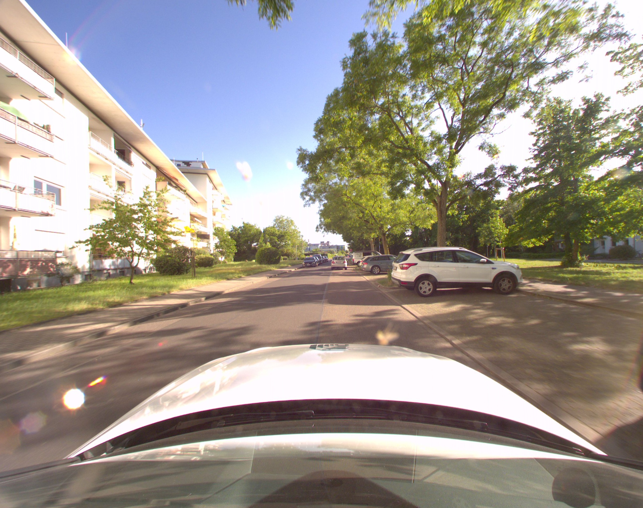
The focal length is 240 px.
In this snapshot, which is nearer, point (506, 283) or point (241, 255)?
point (506, 283)

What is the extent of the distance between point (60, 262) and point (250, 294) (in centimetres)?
1035

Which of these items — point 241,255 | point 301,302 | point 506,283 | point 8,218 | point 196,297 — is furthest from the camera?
point 241,255

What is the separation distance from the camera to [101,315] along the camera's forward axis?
644cm

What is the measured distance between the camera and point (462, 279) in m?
8.31

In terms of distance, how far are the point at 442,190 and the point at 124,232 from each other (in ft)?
51.0

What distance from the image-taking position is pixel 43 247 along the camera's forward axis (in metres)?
12.9

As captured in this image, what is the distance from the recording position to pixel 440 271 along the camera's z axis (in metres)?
8.34

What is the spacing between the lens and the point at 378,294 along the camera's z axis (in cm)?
909

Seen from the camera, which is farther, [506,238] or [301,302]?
[506,238]

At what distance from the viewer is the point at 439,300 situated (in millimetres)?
7525

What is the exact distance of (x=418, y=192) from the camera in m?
11.2

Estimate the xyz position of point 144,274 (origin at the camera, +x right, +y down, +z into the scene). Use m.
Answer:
(-14.98, 1.78, 19.87)

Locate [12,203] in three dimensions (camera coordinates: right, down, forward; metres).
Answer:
(-12.61, -1.94, 9.69)

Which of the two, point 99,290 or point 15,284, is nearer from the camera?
point 99,290

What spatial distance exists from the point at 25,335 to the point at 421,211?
83.7 feet

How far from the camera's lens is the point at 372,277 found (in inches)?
625

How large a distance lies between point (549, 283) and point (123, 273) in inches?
1105

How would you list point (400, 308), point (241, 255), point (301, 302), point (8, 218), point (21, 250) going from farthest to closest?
1. point (241, 255)
2. point (8, 218)
3. point (21, 250)
4. point (301, 302)
5. point (400, 308)

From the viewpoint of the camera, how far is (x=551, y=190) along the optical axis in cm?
1887

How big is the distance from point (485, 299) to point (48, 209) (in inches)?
726

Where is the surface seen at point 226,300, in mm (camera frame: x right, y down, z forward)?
(-3529, 1686, 8528)

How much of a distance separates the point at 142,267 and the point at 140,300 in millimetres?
19161
